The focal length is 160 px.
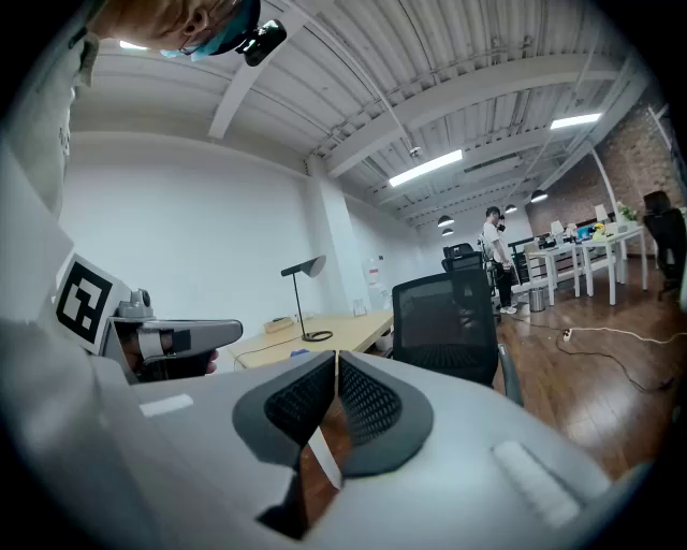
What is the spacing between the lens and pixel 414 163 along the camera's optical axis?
2.727m

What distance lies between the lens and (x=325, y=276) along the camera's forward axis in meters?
2.071

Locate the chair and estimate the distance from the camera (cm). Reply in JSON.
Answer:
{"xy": [444, 317], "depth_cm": 66.8}

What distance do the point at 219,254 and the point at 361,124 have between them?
2.309 meters

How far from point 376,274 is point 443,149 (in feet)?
9.100

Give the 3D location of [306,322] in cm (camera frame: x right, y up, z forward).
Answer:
(-33.1, -47.7, 147.6)

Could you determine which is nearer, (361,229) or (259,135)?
(259,135)

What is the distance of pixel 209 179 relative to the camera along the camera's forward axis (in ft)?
3.810

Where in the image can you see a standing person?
(498, 258)

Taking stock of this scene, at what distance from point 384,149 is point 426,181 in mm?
1339

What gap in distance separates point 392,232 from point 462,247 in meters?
2.729

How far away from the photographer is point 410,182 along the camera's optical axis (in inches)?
126.07

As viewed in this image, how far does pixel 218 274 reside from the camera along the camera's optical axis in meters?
1.160

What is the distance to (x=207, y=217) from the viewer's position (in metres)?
1.140

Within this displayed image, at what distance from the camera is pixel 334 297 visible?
2021 millimetres

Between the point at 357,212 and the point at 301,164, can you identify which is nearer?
the point at 301,164

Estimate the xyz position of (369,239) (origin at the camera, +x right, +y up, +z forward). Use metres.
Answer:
(0.578, 0.682, 3.241)

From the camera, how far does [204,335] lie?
4.74 inches

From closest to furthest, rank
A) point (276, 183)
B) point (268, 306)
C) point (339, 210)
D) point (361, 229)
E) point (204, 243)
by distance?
point (204, 243)
point (268, 306)
point (276, 183)
point (339, 210)
point (361, 229)
